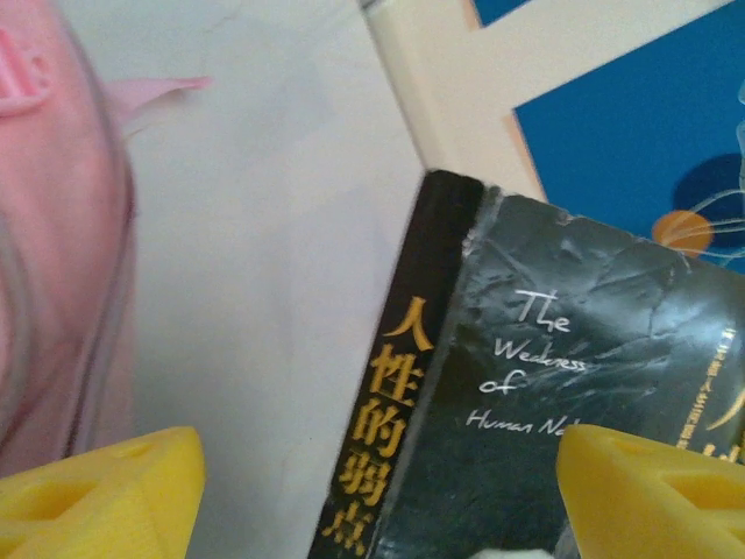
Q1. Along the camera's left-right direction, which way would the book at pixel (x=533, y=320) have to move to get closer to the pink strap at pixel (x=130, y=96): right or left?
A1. left

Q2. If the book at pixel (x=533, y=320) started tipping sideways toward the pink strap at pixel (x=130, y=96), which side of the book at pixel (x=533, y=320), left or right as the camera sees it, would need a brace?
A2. left

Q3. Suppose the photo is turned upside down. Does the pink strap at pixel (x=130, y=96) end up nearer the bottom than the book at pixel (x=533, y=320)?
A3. yes

